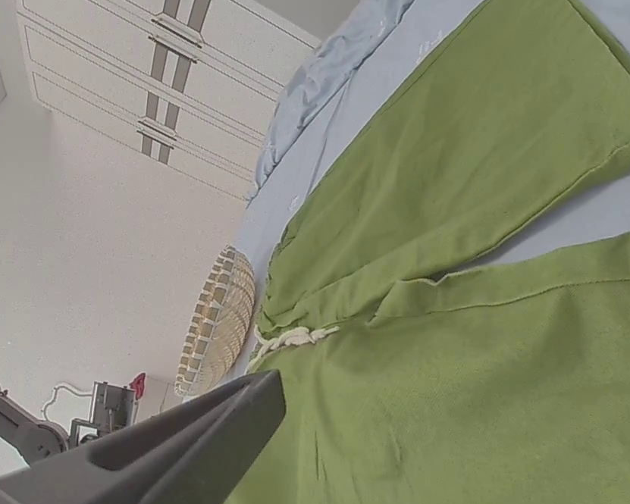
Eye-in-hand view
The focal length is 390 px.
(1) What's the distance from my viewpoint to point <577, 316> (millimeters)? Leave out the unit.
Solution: 115
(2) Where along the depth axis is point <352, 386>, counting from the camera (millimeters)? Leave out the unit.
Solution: 234
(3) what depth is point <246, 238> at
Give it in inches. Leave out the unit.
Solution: 46.1
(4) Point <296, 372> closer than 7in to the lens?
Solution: No.
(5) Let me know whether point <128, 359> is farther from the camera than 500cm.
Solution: No.
